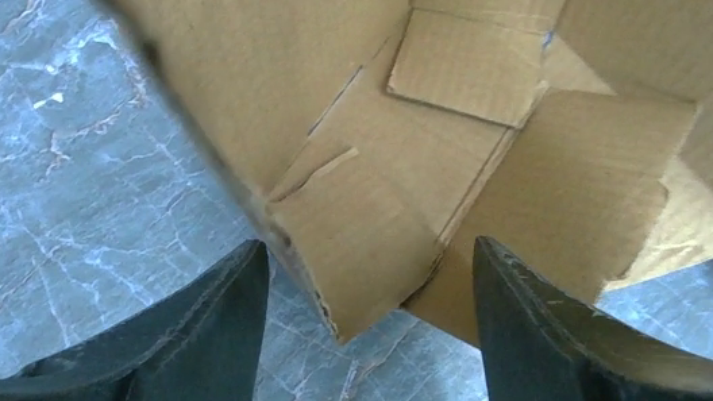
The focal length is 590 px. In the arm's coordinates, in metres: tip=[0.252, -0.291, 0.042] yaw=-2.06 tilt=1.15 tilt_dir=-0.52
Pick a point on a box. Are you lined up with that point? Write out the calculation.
Box: at (377, 246)
Spot straight below the gripper: (366, 257)
Gap right in the picture ≈ 0.003 m
Gap up in the picture ≈ 0.004 m
Picture right, in the arm's axes = (cos(yaw), sin(yaw)) = (cos(-2.06), sin(-2.06)) = (-0.470, -0.883)
Picture up, in the arm's axes = (-sin(yaw), cos(yaw)) = (0.883, -0.470)
Move = gap right × picture right + gap up × picture up = 0.003 × (-0.470, -0.883) + 0.004 × (0.883, -0.470) = (0.002, -0.005) m
New position = tip + move = (0.252, -0.291) + (0.002, -0.005) = (0.254, -0.296) m
Distance to move = √(0.002² + (-0.005)²) = 0.005 m
Lined up (within 0.02 m)? 0.005 < 0.02, so yes
